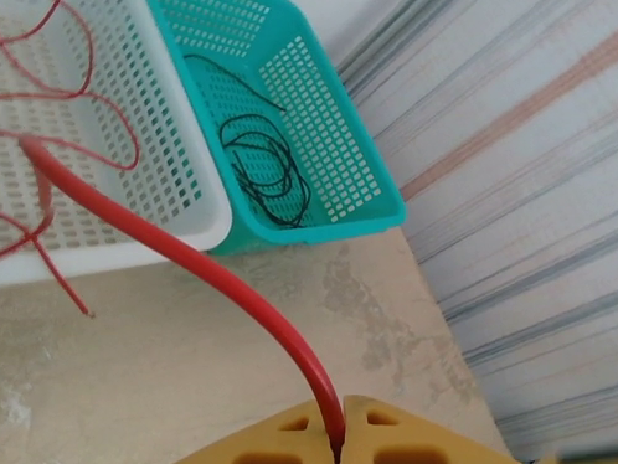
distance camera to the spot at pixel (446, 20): 777 millimetres
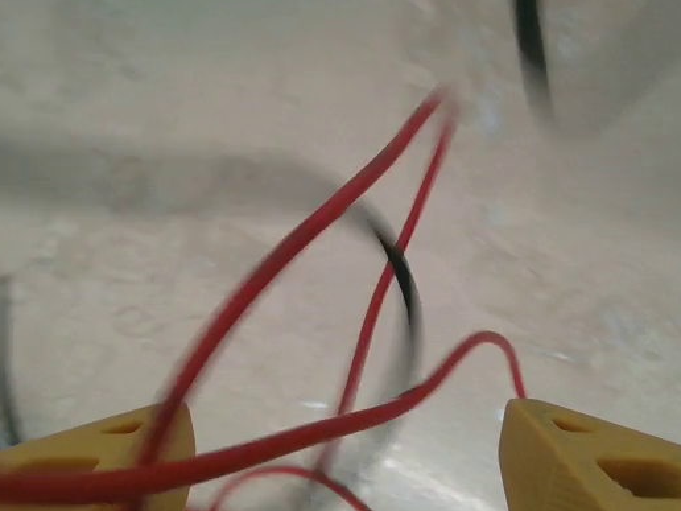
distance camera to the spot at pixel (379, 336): 258 millimetres
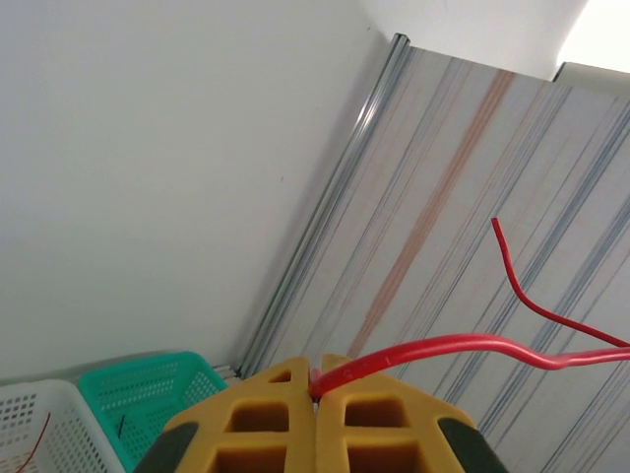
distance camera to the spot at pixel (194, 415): 66 millimetres
